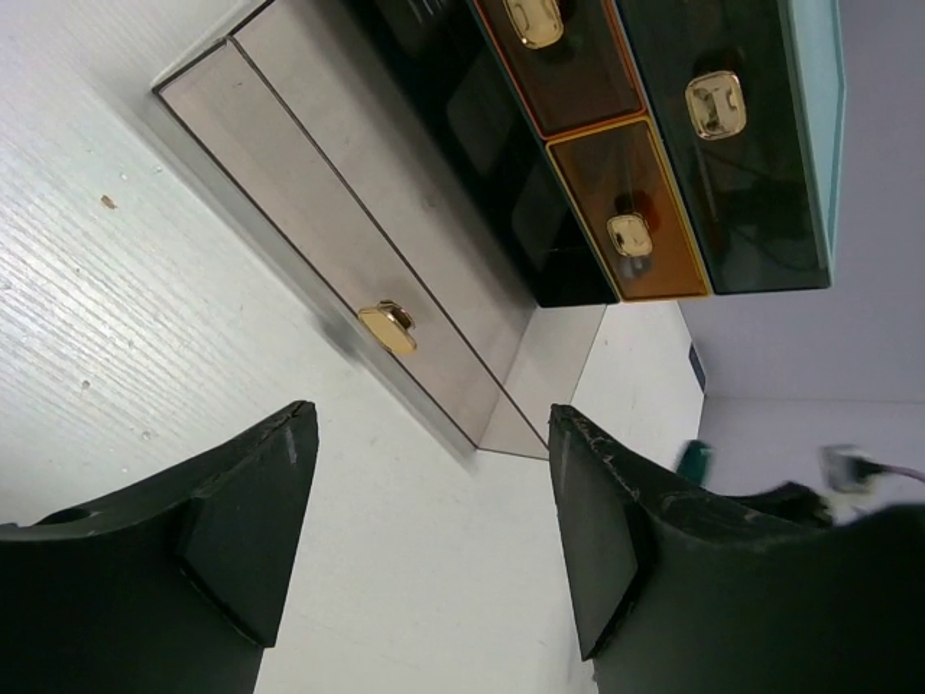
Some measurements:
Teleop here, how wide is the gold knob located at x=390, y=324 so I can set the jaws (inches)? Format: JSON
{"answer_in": 1.3}
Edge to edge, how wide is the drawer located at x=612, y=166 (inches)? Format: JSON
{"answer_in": 2.7}
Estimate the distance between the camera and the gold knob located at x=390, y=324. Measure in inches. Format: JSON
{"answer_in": 12.7}
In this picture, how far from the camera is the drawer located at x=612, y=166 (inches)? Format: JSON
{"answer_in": 14.8}
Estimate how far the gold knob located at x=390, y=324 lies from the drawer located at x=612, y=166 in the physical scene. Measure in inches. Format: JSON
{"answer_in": 7.3}
